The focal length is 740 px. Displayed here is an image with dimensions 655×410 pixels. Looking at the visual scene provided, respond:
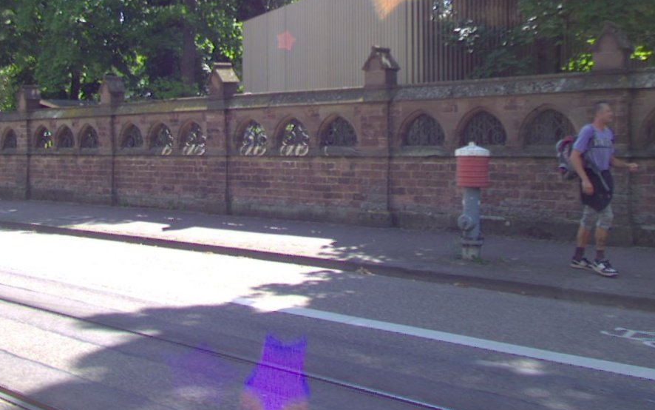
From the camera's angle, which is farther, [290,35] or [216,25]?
[216,25]

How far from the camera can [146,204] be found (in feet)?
50.2

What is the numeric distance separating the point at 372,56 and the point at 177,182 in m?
5.11

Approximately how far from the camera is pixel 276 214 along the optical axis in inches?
521

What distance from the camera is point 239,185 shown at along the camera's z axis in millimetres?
13772

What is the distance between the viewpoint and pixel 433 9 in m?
13.5

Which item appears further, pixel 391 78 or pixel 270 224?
pixel 270 224

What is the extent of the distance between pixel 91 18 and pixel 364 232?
12648 millimetres

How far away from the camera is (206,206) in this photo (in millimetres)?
14124

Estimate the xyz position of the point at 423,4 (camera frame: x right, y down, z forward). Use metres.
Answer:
(1.72, -3.54, 13.37)

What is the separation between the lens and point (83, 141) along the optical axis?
1680 centimetres

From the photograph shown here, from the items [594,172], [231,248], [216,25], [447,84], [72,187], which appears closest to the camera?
[594,172]

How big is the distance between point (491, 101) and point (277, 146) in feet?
13.4

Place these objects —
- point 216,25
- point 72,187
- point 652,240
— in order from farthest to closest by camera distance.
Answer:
point 216,25 → point 72,187 → point 652,240

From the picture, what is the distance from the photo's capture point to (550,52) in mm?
13340

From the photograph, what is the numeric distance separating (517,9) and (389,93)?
4.22 meters

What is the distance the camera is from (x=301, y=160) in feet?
42.2

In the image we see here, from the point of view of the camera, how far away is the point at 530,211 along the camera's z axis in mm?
10669

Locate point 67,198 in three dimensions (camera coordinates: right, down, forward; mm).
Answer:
(-6158, -122, 17001)

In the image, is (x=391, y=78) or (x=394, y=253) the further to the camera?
(x=391, y=78)

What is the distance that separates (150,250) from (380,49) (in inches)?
231

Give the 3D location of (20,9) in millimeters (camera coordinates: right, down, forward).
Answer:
(-10307, -6363, 23475)

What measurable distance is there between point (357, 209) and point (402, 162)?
1132mm
